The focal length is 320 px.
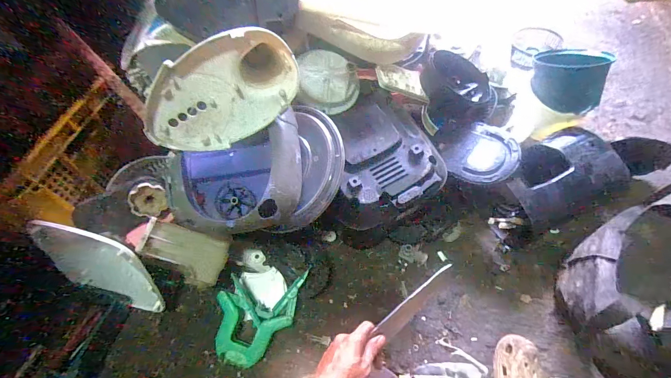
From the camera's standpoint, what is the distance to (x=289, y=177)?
53.1cm

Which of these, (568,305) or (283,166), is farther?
(568,305)

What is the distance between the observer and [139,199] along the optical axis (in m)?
0.558

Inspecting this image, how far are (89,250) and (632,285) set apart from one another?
3.431 feet

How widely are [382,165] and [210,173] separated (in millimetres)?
316

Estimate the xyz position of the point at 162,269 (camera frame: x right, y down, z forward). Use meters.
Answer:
(-0.327, 0.152, 0.598)

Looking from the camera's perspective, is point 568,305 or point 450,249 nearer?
point 568,305

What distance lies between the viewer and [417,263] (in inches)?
28.09

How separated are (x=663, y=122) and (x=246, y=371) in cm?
122.8

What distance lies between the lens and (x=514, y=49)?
102.0 centimetres

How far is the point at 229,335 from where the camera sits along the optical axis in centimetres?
62.6

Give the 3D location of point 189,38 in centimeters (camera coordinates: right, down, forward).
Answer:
(-26.7, -27.5, 57.8)

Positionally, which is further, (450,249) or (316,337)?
(450,249)

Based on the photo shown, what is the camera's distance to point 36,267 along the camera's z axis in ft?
1.475

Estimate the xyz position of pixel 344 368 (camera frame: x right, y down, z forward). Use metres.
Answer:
(0.013, 0.247, 0.437)

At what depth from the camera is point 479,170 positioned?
0.663 metres

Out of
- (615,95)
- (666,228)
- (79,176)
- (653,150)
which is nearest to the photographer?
(666,228)

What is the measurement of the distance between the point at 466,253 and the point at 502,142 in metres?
0.257

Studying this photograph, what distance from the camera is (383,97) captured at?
682mm

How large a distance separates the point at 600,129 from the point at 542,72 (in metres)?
0.274

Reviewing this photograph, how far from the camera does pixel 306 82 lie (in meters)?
0.650

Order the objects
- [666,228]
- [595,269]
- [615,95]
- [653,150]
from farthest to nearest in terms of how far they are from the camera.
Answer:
[615,95]
[653,150]
[595,269]
[666,228]

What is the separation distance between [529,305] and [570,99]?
1.689 feet
